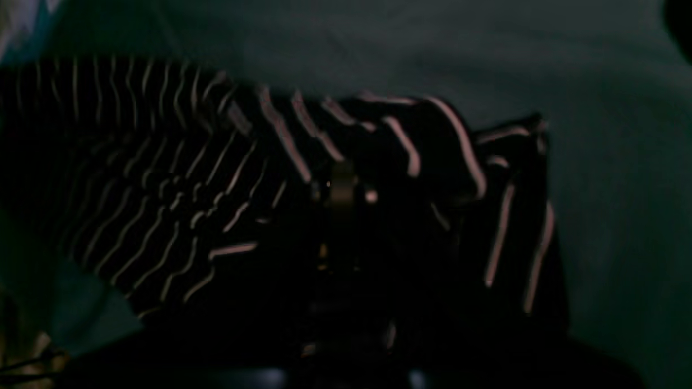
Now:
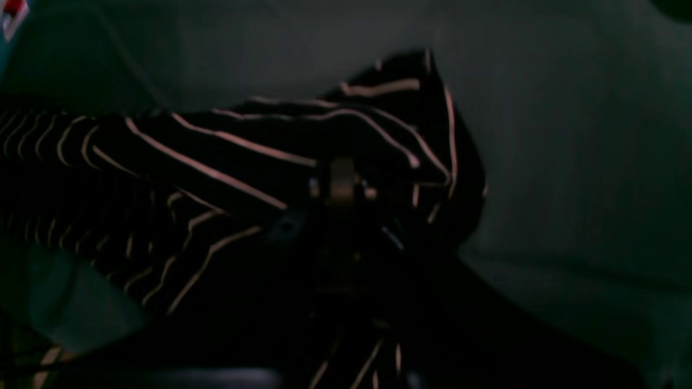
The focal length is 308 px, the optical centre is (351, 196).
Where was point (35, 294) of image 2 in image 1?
[62, 312]
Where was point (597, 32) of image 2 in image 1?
out of view
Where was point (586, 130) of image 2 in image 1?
[690, 293]
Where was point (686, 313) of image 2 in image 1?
out of view
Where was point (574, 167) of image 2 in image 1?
[669, 334]
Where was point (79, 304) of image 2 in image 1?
[103, 336]
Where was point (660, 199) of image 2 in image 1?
out of view
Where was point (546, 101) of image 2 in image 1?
[647, 246]
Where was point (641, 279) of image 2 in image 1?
out of view
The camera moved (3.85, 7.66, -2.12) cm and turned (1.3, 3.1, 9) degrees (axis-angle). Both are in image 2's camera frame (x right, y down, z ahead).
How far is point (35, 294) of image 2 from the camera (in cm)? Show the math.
In image 1: (62, 312)
Lens distortion: small
With the camera's turn undone = (62, 312) rotated by (-1.3, -3.1, -9) degrees = (50, 375)
Disparity in y = 375 − 294 = 81 px
Pixels from centre = 375 − 196 = 179 px
Depth = (focal length × move down − pixels from centre × move ahead) ÷ disparity = (308 × 7.66 − 179 × (-2.12)) ÷ 81 = (2359.28 − (-379.48)) ÷ 81 = 2738.76 ÷ 81 = 33.8 cm
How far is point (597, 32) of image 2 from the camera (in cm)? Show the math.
In image 1: out of view, so can't triangulate
Depth by eye ≈ 22.4 cm
